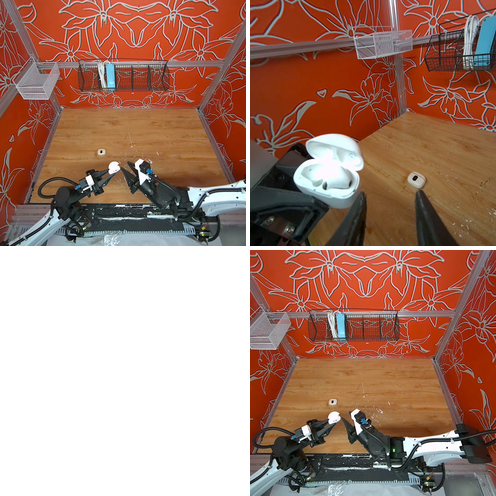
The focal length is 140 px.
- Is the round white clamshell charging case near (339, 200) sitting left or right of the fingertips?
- left
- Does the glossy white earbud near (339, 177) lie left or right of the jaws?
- left
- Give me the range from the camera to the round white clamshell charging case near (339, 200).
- 4 inches
